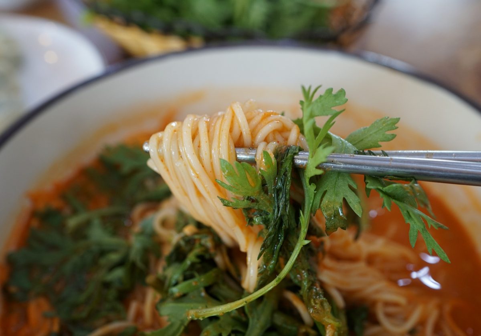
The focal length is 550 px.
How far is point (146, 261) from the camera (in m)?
0.27
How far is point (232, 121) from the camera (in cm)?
19.8
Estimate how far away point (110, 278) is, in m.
0.26
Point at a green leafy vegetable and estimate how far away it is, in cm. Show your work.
Pixel: (409, 209)
Edges: (370, 176), (449, 261)
Span in pixels = √((449 − 370)² + (261 − 176)²) = 116 px
Actual span ≈ 3.8 cm
Depth = focal length × actual span ÷ span in pixels = 550 × 3.8 ÷ 116 = 18.0 cm
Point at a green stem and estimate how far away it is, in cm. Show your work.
Pixel: (258, 292)
Edges: (190, 319), (306, 233)
Span in pixels = √((306 − 190)² + (319 − 233)²) = 144 px
Actual span ≈ 5.0 cm
Depth = focal length × actual span ÷ span in pixels = 550 × 5.0 ÷ 144 = 19.1 cm
